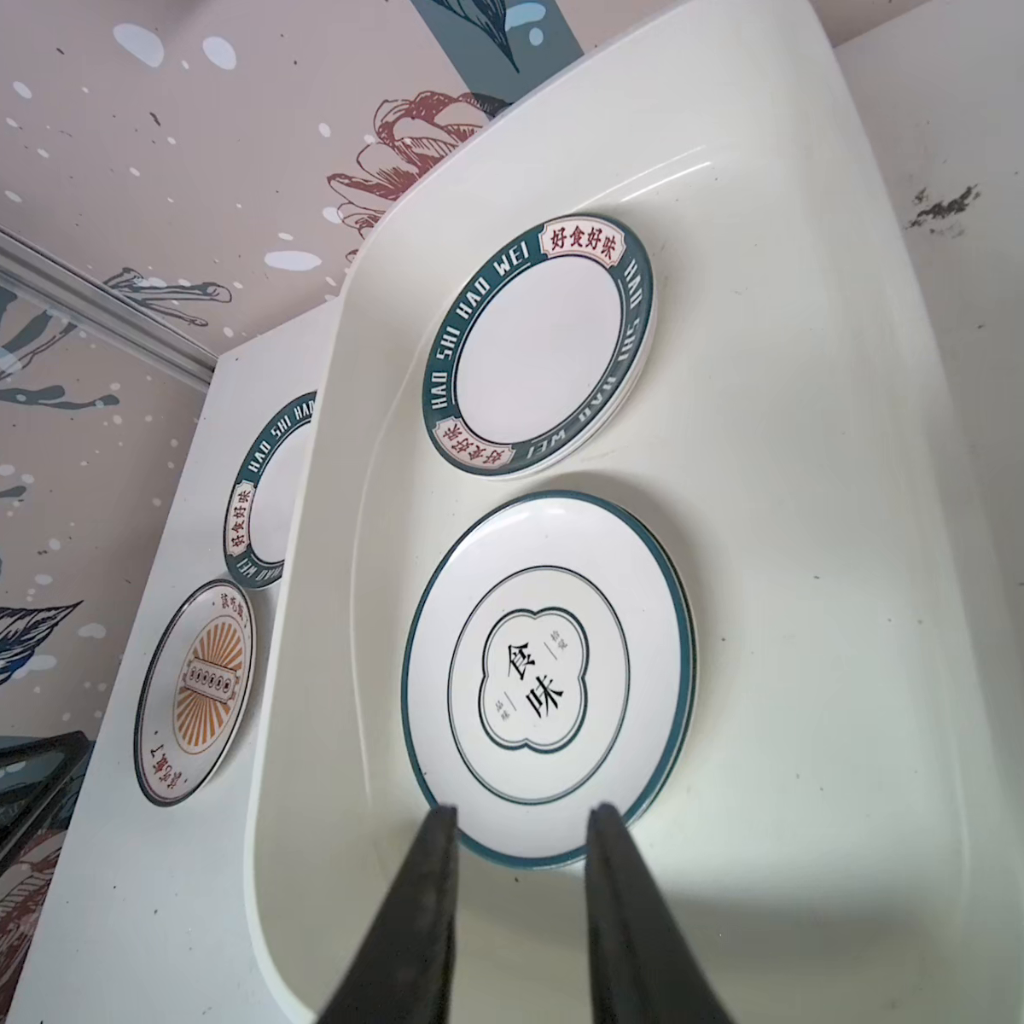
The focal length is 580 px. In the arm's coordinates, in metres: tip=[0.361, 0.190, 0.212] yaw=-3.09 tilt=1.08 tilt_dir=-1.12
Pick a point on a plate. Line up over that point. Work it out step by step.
Plate: at (549, 655)
Spot straight below the gripper: (794, 825)
Offset right in the picture ≈ -0.104 m
Offset up in the picture ≈ 0.076 m
Picture right, in the arm's axes = (cos(yaw), sin(yaw)) = (cos(-3.09), sin(-3.09)) = (-0.999, -0.052)
Picture up, in the arm's axes = (-sin(yaw), cos(yaw)) = (0.052, -0.999)
Move = offset right · picture right + offset up · picture up = -0.104 · (-0.999, -0.052) + 0.076 · (0.052, -0.999) = (0.108, -0.071) m
New position = tip + move = (0.361, 0.190) + (0.108, -0.071) = (0.469, 0.119) m
Length of the move = √(0.108² + (-0.071)²) = 0.129 m
Lined up already (within 0.02 m)? 0.129 ≥ 0.02, so no
